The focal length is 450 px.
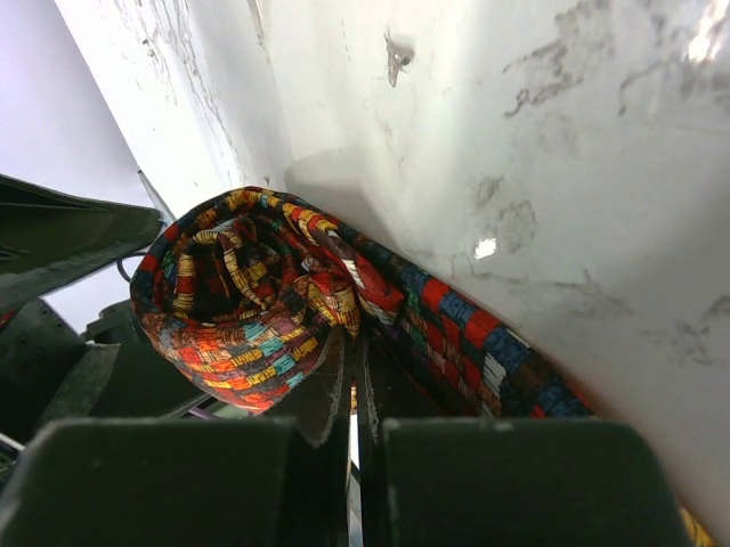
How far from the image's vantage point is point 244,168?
18.7 centimetres

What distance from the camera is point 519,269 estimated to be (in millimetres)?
76

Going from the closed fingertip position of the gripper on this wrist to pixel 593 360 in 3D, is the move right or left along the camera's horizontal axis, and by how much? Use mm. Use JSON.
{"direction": "right", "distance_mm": 39}

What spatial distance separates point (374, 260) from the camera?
117 mm

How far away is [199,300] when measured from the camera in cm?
14.5

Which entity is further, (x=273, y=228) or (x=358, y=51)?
(x=273, y=228)

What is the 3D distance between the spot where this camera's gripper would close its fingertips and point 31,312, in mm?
139

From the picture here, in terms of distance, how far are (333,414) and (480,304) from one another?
0.120 ft

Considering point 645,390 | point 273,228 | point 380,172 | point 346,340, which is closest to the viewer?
point 645,390

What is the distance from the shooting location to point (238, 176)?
0.201 metres

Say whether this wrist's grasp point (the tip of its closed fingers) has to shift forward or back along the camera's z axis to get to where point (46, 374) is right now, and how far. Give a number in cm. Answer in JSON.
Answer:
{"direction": "forward", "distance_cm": 4.1}

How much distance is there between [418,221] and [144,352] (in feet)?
0.531

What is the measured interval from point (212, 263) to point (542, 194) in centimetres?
11.7

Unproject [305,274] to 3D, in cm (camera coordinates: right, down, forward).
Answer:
(-1.9, 0.0, 14.3)

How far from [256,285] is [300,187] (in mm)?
36

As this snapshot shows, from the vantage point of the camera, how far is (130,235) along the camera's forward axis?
5.03 inches

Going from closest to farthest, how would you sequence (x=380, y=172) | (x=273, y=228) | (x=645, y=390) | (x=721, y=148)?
(x=721, y=148), (x=645, y=390), (x=380, y=172), (x=273, y=228)

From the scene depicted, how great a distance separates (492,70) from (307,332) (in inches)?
3.63

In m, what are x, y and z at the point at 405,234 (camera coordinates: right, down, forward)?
(0.010, -0.009, 0.103)

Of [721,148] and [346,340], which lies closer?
[721,148]

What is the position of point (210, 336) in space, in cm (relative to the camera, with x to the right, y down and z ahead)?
(-4.4, 1.8, 12.8)

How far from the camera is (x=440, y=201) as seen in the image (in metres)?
0.085

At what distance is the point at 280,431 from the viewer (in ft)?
0.113

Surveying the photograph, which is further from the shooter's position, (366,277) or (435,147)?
(366,277)

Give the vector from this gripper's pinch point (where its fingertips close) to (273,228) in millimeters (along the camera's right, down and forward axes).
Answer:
(-29, -36, 3)

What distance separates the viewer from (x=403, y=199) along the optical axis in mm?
96

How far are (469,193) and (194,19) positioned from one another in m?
0.128
